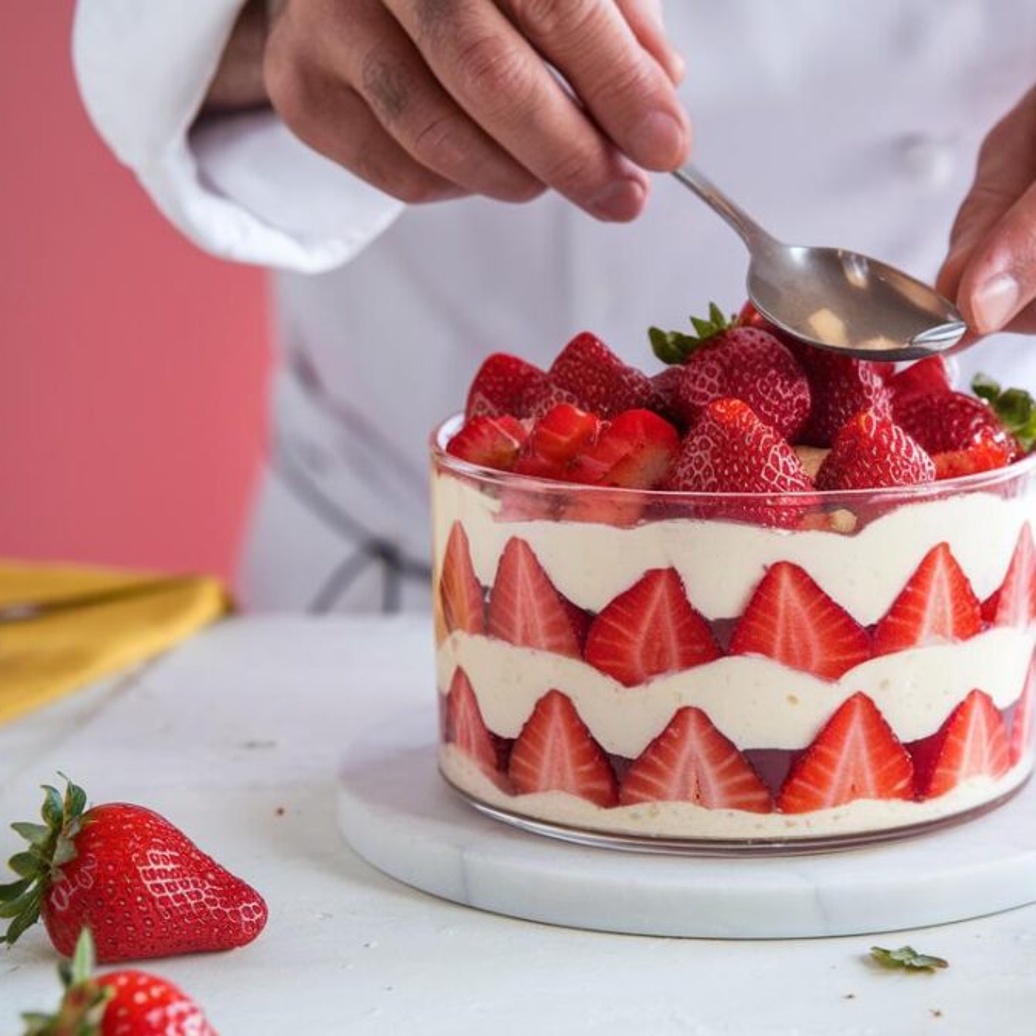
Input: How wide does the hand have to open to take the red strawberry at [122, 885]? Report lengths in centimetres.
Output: ~3.7 centimetres.
